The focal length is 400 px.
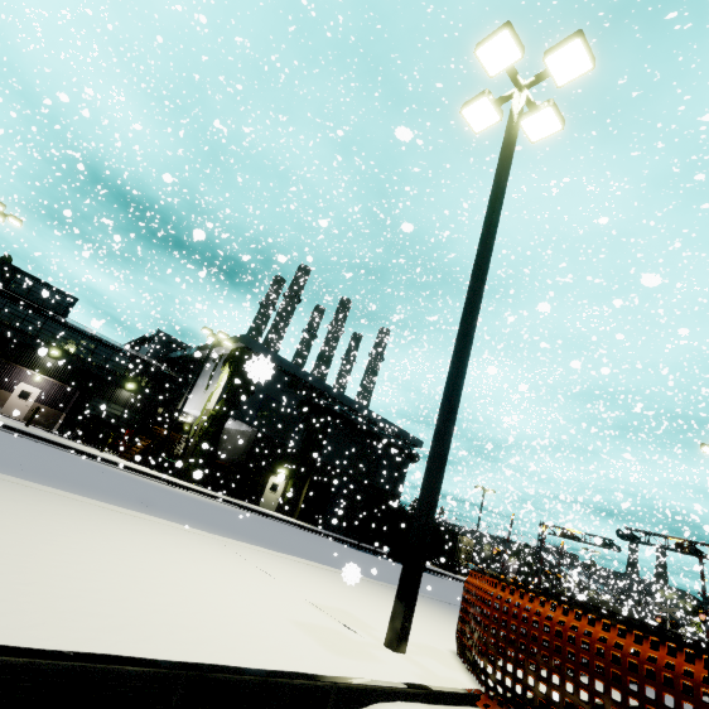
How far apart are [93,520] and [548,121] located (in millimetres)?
10789

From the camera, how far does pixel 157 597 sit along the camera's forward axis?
3341mm

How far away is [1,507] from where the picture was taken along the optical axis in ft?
13.7

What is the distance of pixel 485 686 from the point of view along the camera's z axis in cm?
429

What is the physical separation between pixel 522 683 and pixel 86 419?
32689 millimetres

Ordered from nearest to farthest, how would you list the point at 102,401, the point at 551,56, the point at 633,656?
1. the point at 633,656
2. the point at 551,56
3. the point at 102,401

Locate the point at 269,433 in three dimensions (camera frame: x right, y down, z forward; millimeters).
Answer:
(-6527, 5996, 30708)

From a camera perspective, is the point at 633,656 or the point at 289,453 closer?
the point at 633,656

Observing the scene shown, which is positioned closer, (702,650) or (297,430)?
(702,650)

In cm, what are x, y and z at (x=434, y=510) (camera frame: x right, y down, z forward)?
(97, 190, 506)

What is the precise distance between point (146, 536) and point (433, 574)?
105ft

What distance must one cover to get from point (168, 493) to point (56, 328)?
71.2 feet

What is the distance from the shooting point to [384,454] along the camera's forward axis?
129 ft

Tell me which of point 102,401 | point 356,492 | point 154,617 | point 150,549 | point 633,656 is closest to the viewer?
point 154,617

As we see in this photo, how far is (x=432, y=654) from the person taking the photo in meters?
5.02

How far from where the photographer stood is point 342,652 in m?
3.78

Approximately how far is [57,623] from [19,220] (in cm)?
2695

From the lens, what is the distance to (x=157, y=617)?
291 centimetres

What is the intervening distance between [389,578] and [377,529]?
12.7 metres

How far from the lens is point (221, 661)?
2.62 m

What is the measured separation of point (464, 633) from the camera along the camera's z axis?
5.22 metres

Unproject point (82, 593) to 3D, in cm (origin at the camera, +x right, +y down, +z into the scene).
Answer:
(-191, 168, 282)

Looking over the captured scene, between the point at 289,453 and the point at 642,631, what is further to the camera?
the point at 289,453
